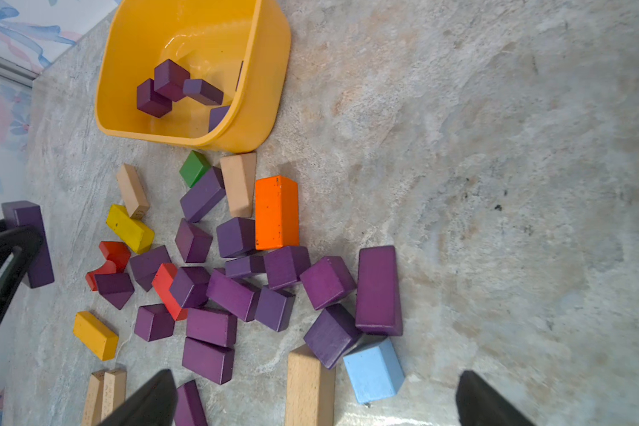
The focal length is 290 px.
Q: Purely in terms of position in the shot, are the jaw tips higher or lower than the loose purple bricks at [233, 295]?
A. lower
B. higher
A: A
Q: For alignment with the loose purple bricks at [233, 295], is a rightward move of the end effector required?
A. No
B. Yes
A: A
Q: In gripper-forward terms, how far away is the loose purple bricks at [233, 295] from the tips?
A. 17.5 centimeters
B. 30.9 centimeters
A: A
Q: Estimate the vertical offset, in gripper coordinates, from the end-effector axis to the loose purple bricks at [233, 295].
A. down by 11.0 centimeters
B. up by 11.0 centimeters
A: A
